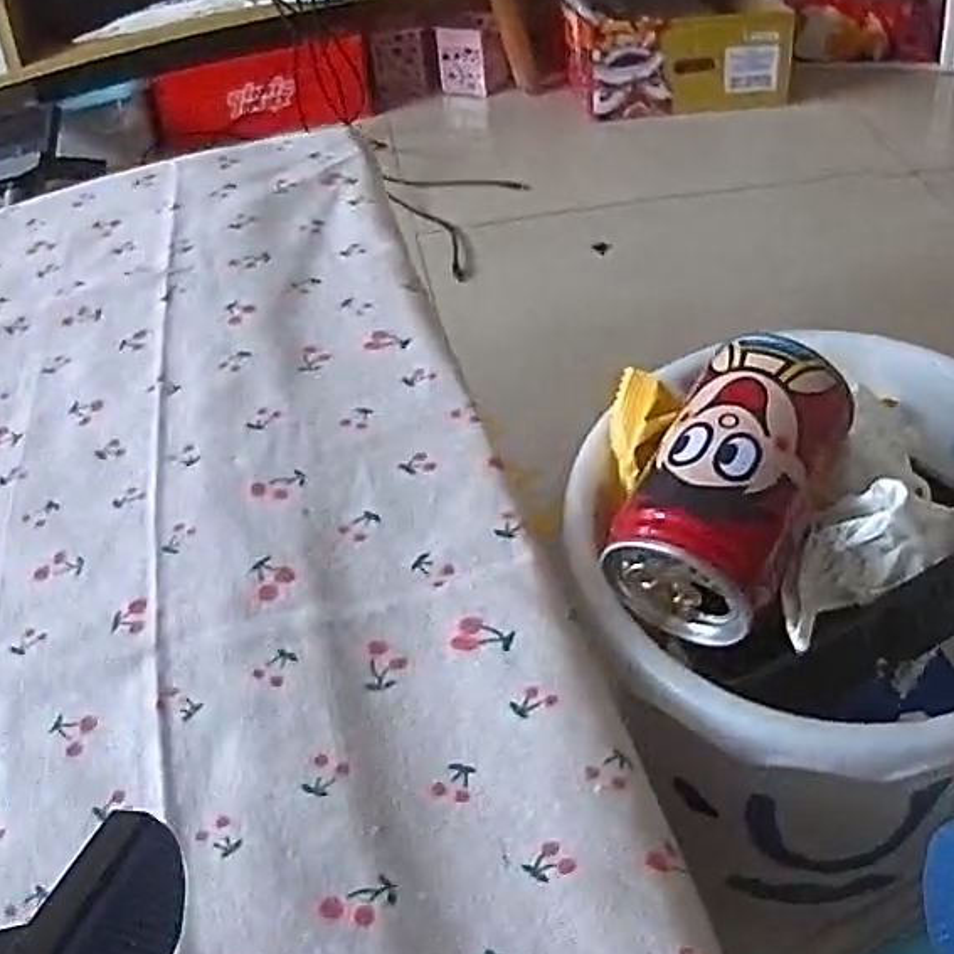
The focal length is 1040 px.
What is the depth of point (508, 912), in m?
0.236
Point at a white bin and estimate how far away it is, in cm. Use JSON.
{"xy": [798, 818], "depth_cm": 32.2}
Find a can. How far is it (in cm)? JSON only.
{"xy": [704, 537], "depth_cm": 28.1}
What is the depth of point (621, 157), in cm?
116.7
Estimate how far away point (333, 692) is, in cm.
27.9
